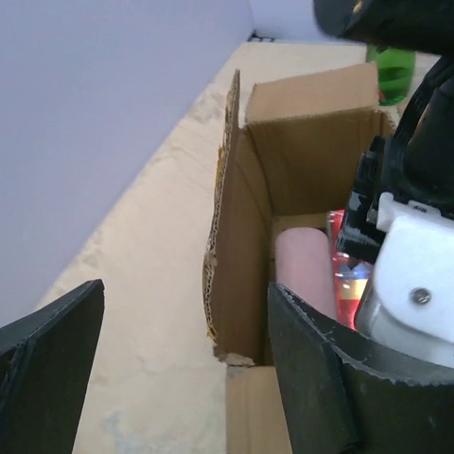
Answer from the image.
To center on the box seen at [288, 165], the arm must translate right.
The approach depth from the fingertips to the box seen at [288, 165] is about 28 cm.
